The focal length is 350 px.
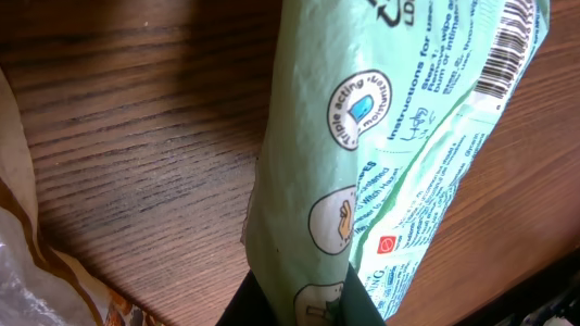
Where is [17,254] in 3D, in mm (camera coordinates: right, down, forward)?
(-69, 23, 91)

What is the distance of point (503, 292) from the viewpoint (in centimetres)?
37.8

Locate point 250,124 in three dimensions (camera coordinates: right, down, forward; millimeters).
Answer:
(-14, -14, 125)

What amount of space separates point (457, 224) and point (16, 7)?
253 mm

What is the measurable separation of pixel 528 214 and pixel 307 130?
305 mm

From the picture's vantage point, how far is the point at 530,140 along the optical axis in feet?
0.73

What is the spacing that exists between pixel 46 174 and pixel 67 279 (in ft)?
0.11

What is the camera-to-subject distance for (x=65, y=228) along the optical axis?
11.6 centimetres

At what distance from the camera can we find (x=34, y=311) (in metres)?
0.10

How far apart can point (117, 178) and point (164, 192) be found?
0.02 meters

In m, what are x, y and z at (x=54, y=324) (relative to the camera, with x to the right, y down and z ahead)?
(-0.068, 0.046, 0.103)

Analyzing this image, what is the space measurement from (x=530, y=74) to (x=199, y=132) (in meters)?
0.17

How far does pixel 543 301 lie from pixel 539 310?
10 millimetres

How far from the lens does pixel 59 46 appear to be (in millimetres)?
88

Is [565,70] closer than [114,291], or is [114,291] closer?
[114,291]

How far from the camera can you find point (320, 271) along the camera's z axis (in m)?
0.06

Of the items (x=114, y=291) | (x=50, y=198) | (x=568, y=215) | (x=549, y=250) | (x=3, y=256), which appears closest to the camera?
(x=3, y=256)

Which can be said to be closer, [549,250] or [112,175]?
[112,175]

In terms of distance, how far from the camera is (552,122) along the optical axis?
0.22m

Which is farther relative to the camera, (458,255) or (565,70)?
(458,255)

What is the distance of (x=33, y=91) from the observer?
0.298ft

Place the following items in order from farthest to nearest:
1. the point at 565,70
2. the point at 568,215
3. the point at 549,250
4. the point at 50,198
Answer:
the point at 549,250, the point at 568,215, the point at 565,70, the point at 50,198

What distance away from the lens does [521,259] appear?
1.135 feet
